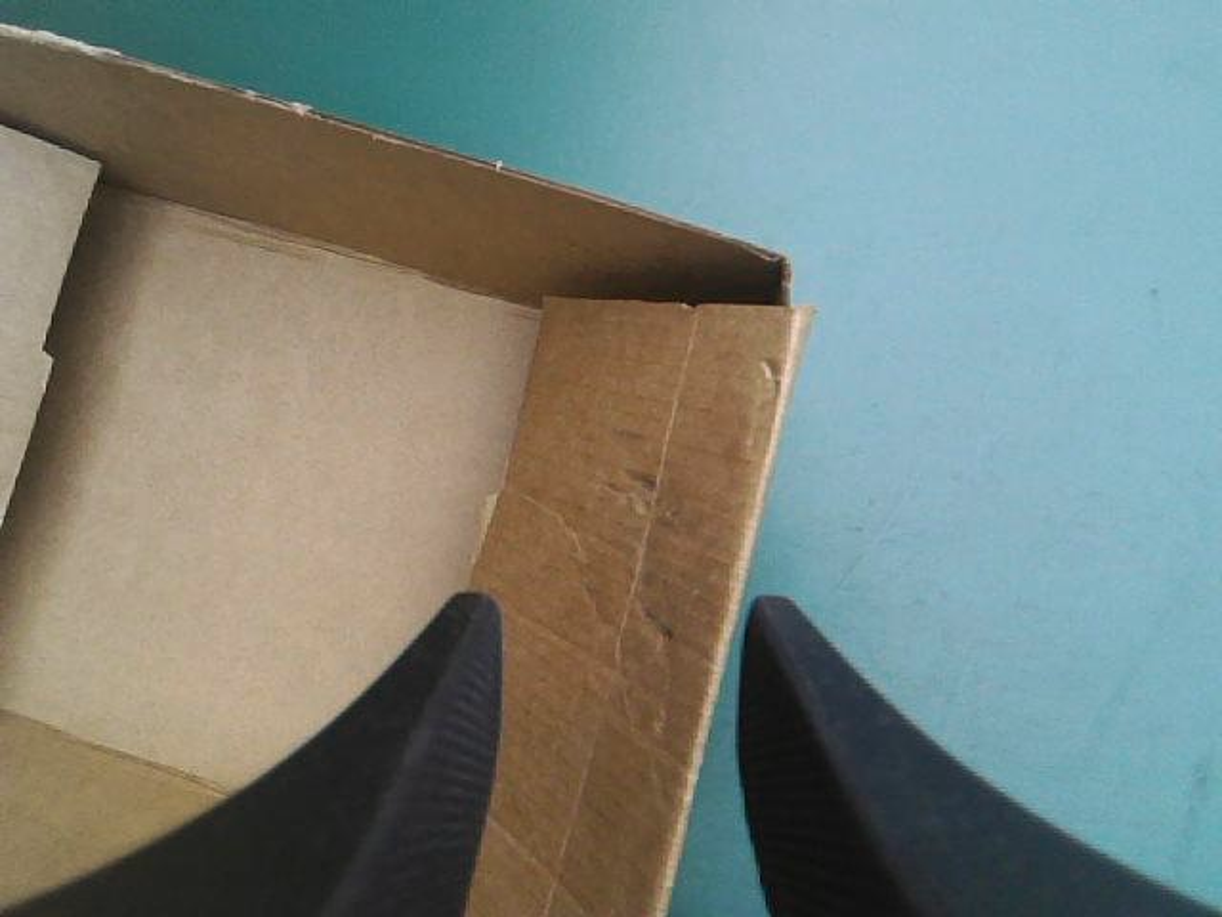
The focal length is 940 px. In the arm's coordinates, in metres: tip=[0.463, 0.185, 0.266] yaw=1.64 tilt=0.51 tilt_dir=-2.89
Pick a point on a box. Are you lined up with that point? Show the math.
Box: pixel (375, 373)
Where the gripper would land: (664, 598)
Error right in the picture ≈ -0.091 m
Error up in the picture ≈ 0.068 m
Picture right, in the arm's axes = (cos(yaw), sin(yaw)) = (cos(1.64), sin(1.64)) = (-0.069, 0.998)
Picture up, in the arm's axes = (-sin(yaw), cos(yaw)) = (-0.998, -0.069)
Move = error right × picture right + error up × picture up = -0.091 × (-0.069, 0.998) + 0.068 × (-0.998, -0.069) = (-0.062, -0.096) m
Target = tip + move = (0.463, 0.185) + (-0.062, -0.096) = (0.401, 0.089) m
Distance to move = √((-0.062)² + (-0.096)²) = 0.114 m
Lined up (within 0.02 m)? 0.114 ≥ 0.02, so no
